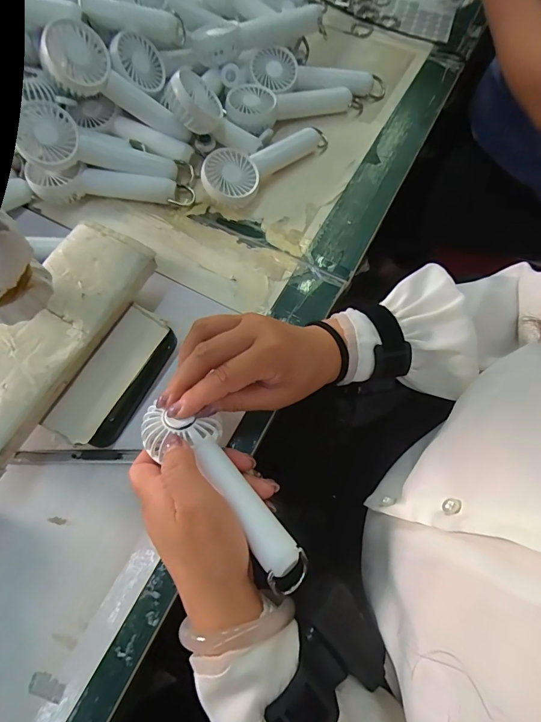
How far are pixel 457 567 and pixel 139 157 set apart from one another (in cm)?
43.8

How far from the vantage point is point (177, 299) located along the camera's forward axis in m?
0.378

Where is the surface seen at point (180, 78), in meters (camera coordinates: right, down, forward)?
(-0.088, -0.278, 0.382)

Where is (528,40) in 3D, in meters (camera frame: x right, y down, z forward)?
(0.286, -0.355, 0.431)

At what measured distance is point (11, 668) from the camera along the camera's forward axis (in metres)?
0.264

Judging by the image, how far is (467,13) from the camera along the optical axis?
1.782 ft

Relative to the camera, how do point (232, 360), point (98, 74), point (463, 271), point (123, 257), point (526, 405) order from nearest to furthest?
point (526, 405) < point (232, 360) < point (123, 257) < point (98, 74) < point (463, 271)

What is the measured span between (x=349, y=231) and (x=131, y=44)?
11.71 inches

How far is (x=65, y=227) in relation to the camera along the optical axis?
407 millimetres

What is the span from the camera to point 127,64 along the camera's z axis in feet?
1.319

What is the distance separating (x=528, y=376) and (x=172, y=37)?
471mm

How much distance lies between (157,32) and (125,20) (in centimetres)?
3.3

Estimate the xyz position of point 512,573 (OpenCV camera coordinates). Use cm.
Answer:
(11.3, 9.9, 18.1)

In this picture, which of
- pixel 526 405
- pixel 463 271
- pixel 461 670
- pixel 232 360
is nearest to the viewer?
pixel 461 670

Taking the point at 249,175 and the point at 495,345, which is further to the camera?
the point at 249,175

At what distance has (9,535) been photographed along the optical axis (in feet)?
0.969

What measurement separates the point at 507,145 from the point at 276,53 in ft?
1.230

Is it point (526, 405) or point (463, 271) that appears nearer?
point (526, 405)

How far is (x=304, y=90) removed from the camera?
1.499 ft

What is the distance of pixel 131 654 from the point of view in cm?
26.8

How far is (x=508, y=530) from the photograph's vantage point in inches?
7.25

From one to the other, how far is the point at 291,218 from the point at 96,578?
1.208 feet

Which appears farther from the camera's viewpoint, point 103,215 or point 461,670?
point 103,215
